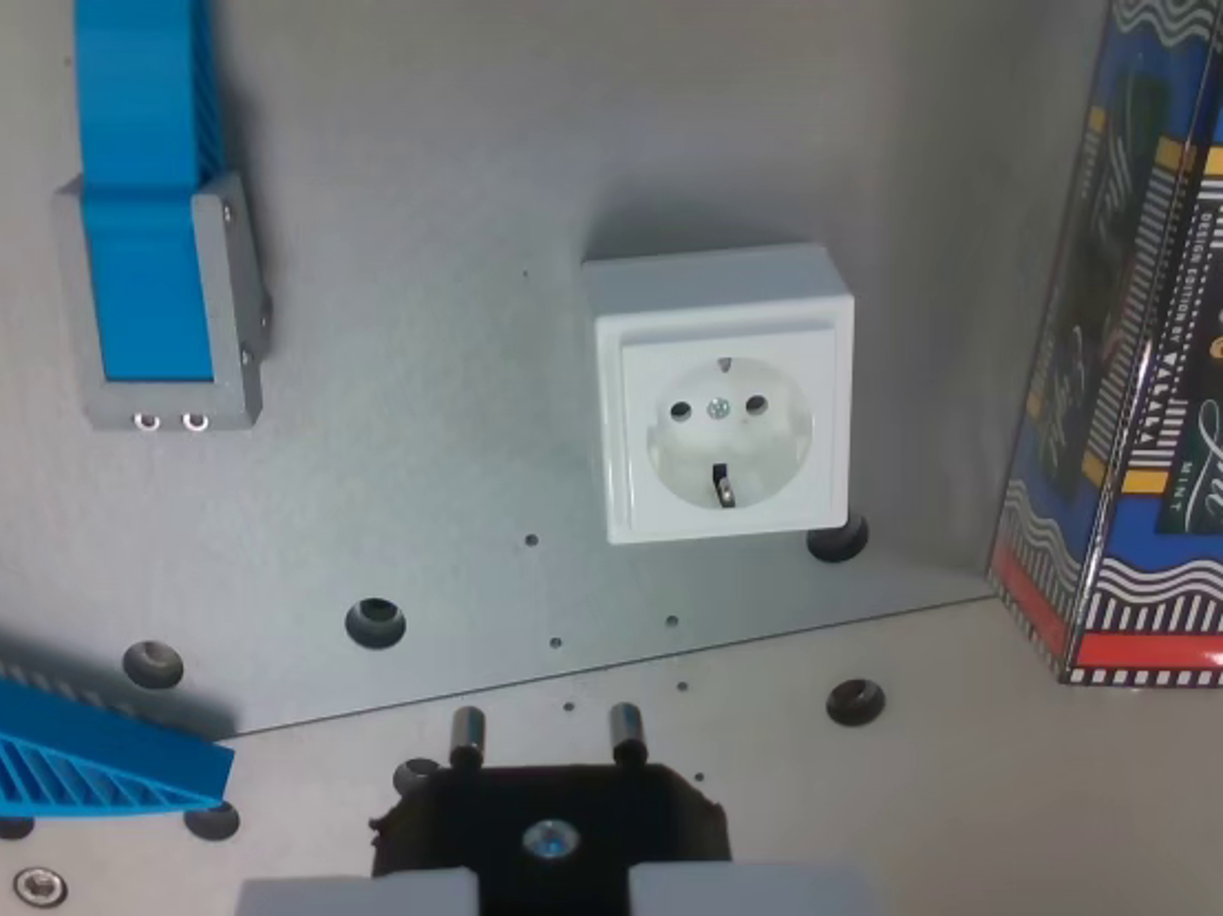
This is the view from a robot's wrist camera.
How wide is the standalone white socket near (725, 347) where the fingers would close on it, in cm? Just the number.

6.0

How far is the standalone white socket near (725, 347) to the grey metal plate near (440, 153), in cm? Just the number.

9.1

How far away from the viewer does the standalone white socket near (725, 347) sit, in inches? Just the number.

12.3

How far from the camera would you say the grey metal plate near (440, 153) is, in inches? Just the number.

13.4

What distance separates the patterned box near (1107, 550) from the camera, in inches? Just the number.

12.9

